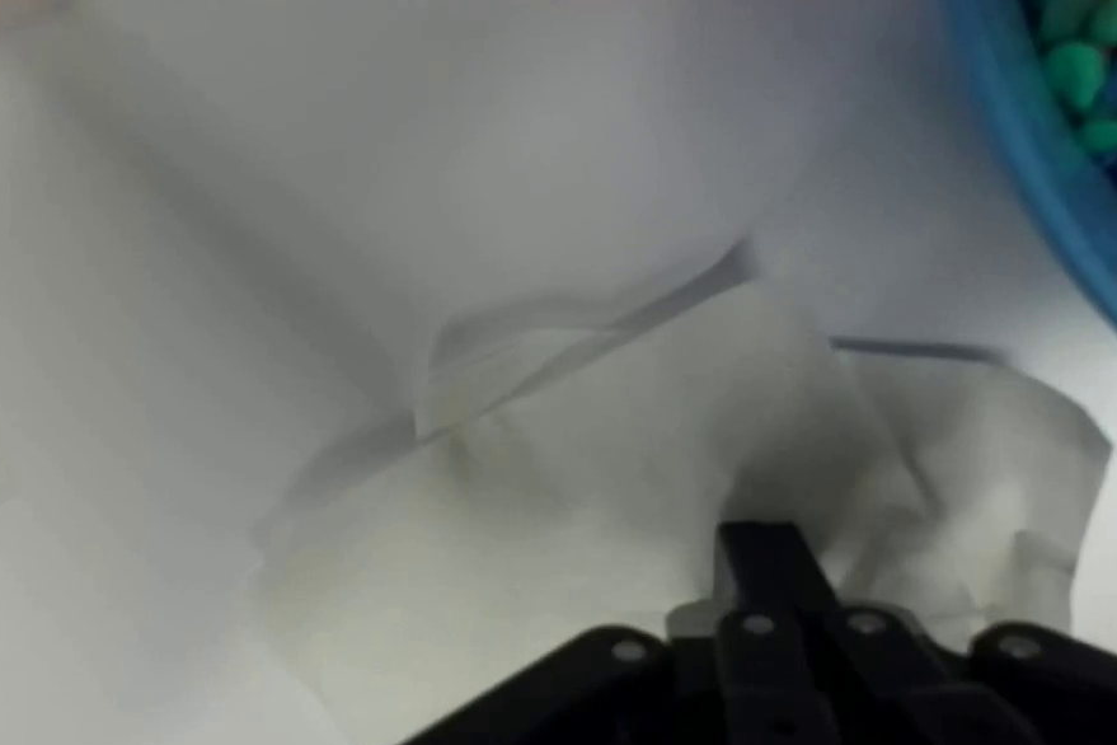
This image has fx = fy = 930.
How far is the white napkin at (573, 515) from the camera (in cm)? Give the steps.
Physical size ≈ 15.7 cm
Edges: (264, 573), (1089, 421)
Apparent size = √((1089 - 264)² + (573 - 421)²) = 839 px
Distance = focal length · physical size / apparent size = 930 · 15.7 / 839 = 17.4 cm
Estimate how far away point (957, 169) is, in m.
0.151
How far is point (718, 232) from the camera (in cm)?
15.8
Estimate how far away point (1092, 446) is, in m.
0.162
